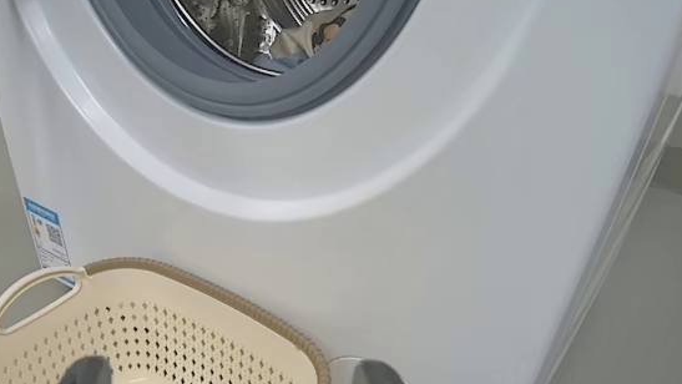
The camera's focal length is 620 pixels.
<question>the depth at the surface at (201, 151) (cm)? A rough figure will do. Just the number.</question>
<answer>50</answer>
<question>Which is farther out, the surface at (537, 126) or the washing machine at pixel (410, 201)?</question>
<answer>washing machine at pixel (410, 201)</answer>
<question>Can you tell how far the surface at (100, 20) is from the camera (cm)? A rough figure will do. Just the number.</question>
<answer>49</answer>
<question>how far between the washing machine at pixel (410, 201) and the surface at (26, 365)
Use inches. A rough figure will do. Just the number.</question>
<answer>14</answer>
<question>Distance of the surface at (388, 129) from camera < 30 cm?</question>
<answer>No.</answer>
